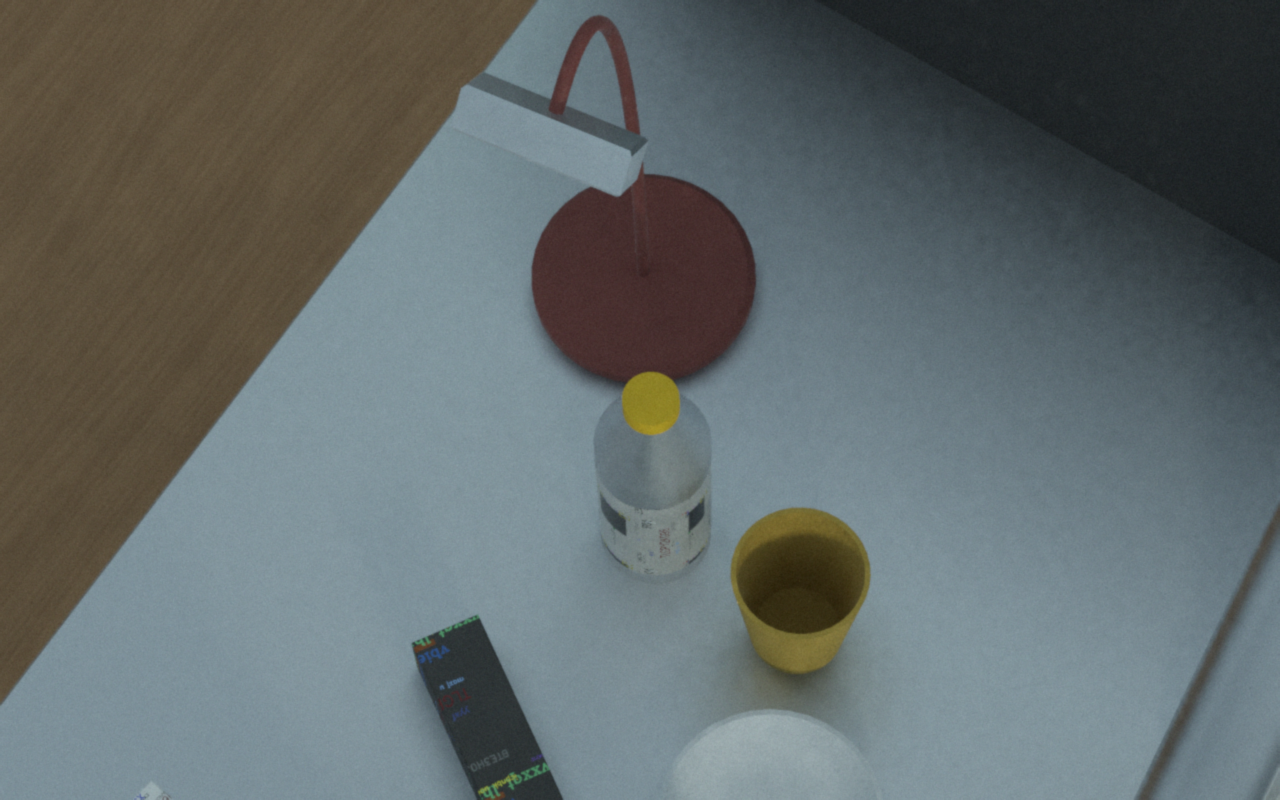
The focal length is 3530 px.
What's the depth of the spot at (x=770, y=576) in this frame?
Approximately 197 cm.
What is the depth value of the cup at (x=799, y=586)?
199 cm, roughly.
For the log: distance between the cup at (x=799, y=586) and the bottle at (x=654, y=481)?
I get 16 cm.
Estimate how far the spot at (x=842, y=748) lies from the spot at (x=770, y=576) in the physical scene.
Around 11 cm.
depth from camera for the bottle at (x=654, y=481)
Somewhere near 186 cm.
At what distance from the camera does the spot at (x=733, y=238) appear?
Around 206 cm.
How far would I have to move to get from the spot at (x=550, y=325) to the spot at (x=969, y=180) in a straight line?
Close to 27 cm.
